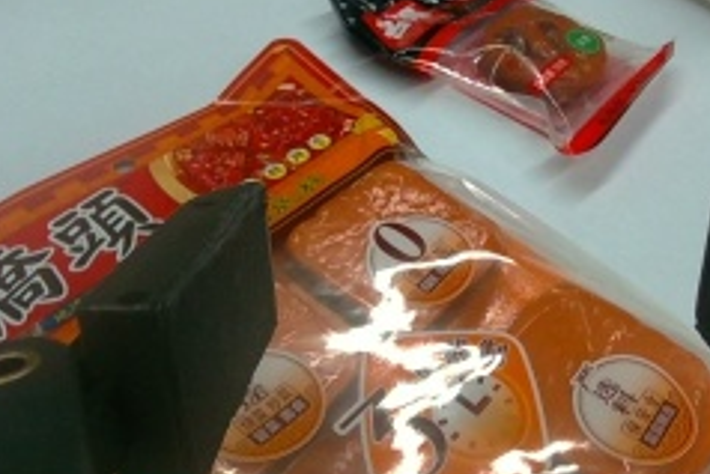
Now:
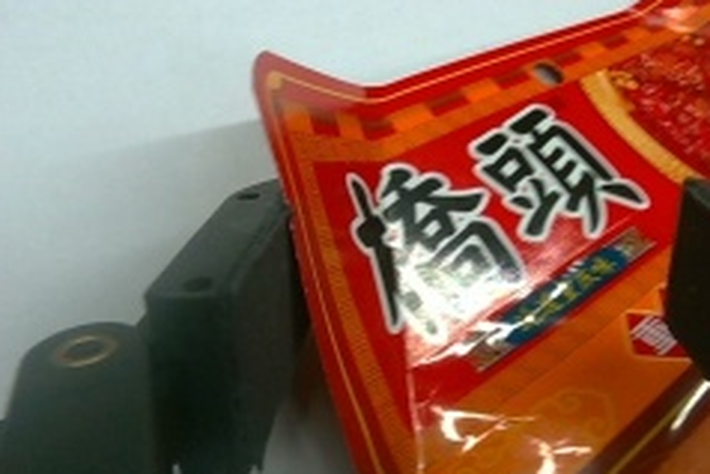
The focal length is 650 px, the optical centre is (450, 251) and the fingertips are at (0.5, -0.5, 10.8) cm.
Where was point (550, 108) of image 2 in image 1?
[116, 188]
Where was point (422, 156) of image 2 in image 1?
[13, 238]
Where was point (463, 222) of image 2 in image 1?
[32, 270]
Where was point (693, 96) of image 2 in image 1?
[233, 152]
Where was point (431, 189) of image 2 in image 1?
[14, 256]
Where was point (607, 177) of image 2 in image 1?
[144, 220]
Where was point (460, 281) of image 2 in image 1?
[23, 303]
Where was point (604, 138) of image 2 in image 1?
[151, 197]
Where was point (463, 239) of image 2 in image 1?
[30, 280]
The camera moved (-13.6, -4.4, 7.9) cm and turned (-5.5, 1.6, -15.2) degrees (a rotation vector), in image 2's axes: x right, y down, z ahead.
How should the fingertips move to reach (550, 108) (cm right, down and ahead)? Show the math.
In image 1: (116, 188)
Lens distortion: small
With the camera's turn undone = (116, 188) rotated by (5.5, -1.6, 15.2) degrees = (123, 32)
Parallax in x = 123 - 550 = -427 px
Pixels from centre = 123 - 450 = -327 px
Depth = (focal length * move right - pixels from centre * move ahead) / parallax = (650 * (-13.6) - (-327) * 7.9) / (-427) = (-8840 - (-2583.3)) / (-427) = -6256.7 / (-427) = 14.7 cm
Right of the camera = (x - centre x) * depth / focal length = (550 - 450) * 14.7 / 650 = 2.3 cm
Down from the camera = (y - centre y) * depth / focal length = (108 - 251) * 14.7 / 650 = -3.2 cm
From the fingertips = (right, down, depth) - fingertips = (2.3, -3.2, 14.7) - (0.5, -0.5, 10.8) = (1.8, -2.7, 3.9) cm
Would the fingertips close on that exact spot? no
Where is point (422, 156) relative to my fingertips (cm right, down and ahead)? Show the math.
In image 1: (13, 238)
Lens distortion: small
With the camera's turn undone = (13, 238) rotated by (5.5, -1.6, 15.2) degrees = (7, 54)
Parallax in x = 7 - 422 = -415 px
Pixels from centre = 7 - 450 = -443 px
Depth = (focal length * move right - pixels from centre * move ahead) / parallax = (650 * (-13.6) - (-443) * 7.9) / (-415) = (-8840 - (-3499.7)) / (-415) = -5340.3 / (-415) = 12.9 cm
Right of the camera = (x - centre x) * depth / focal length = (422 - 450) * 12.9 / 650 = -0.6 cm
Down from the camera = (y - centre y) * depth / focal length = (156 - 251) * 12.9 / 650 = -1.9 cm
From the fingertips = (right, down, depth) - fingertips = (-0.6, -1.9, 12.9) - (0.5, -0.5, 10.8) = (-1.1, -1.4, 2.1) cm
Would the fingertips close on that exact spot? no
